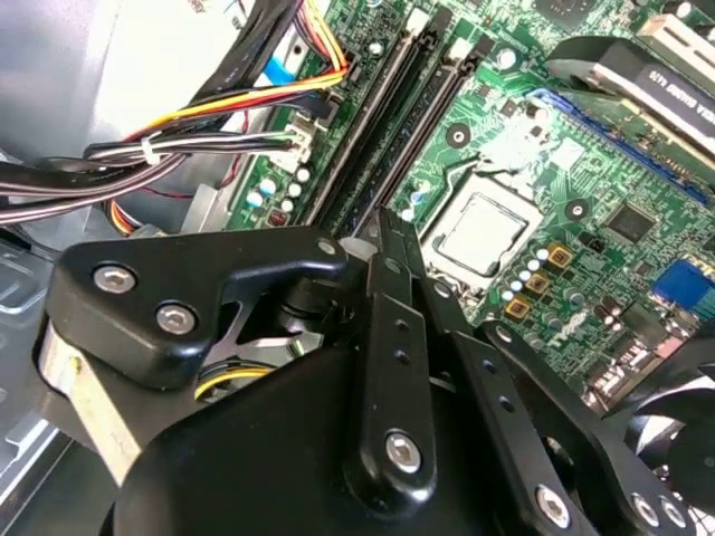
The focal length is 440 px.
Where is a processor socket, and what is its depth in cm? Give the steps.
Position in the image: (487, 222)
Opposite edges: (447, 275), (511, 190)
Size in pixels = sqrt((511 - 447)**2 + (275 - 190)**2) = 106 px
Physical size ~ 5.5 cm
Distance from the camera = focal length * physical size / size in pixels = 440 * 5.5 / 106 = 22.8 cm
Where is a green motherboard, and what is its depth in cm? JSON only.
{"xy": [615, 220], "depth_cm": 22.9}
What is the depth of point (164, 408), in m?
0.07
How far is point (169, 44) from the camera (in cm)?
21.3
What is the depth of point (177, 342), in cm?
7.0
